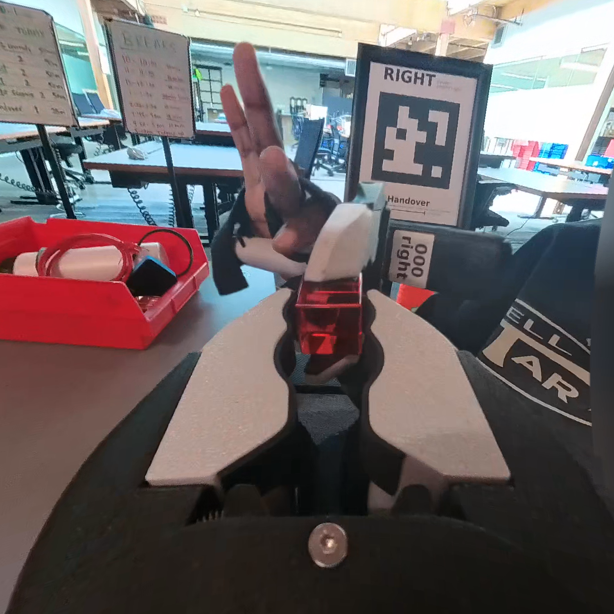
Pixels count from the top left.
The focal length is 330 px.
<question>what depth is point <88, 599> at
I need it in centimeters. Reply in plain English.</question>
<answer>I'd estimate 4.6 cm.</answer>
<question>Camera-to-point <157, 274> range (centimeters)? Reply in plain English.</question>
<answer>Maybe 50.8 cm.</answer>
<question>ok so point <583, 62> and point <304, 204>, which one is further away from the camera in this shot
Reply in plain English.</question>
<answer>Looks like point <583, 62>.</answer>
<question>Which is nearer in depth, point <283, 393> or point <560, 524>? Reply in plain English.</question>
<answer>The closer one is point <560, 524>.</answer>
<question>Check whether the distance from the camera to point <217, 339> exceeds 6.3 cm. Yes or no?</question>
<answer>Yes.</answer>
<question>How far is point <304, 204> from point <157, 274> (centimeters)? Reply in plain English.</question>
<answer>It comes to 40.3 cm.</answer>
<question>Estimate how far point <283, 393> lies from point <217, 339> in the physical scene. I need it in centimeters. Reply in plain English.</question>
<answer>Close to 3.1 cm.</answer>
